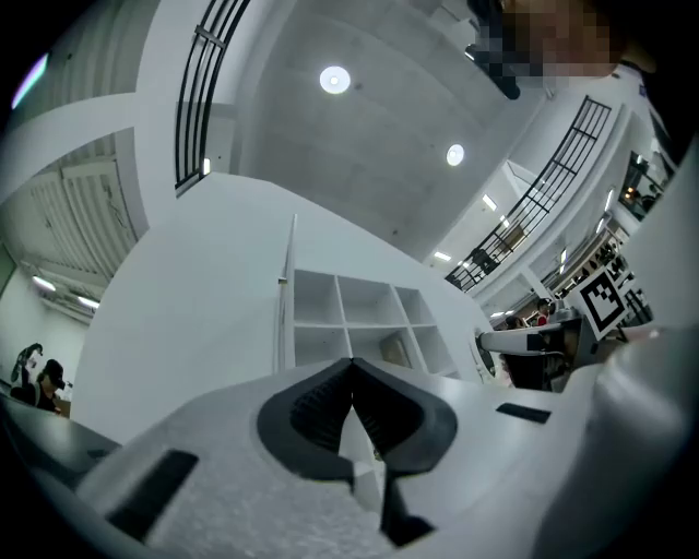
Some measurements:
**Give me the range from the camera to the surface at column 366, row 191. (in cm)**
About 477.3 cm

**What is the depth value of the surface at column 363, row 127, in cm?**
About 333.4 cm

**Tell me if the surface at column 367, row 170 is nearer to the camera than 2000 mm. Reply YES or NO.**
NO

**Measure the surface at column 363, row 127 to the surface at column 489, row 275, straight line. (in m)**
About 4.998 m

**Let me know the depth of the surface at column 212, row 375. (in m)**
About 0.534 m

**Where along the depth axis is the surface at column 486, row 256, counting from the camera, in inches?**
About 152.7 in

